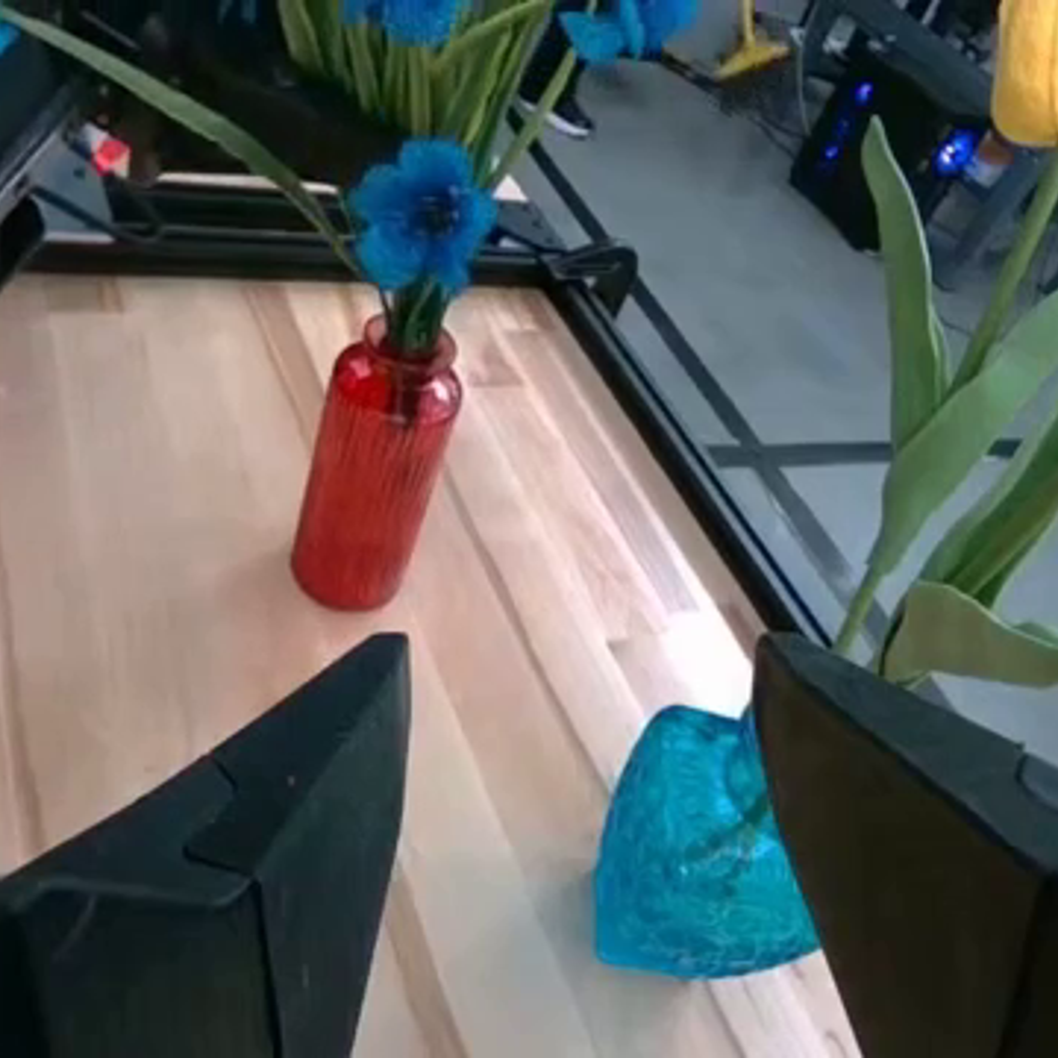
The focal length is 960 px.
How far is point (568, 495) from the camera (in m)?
0.525
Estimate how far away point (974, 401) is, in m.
0.231
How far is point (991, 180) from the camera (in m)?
2.963
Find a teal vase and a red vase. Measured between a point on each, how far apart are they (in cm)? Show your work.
Teal vase: at (697, 856), depth ~ 29.3 cm
Red vase: at (377, 474), depth ~ 37.3 cm
Offset across the image ~ 16.3 cm
Depth offset = 37.3 - 29.3 = 8.0 cm
Distance = sqrt(offset across the image**2 + depth offset**2) = sqrt(16.3**2 + 8.0**2) = 18.2 cm
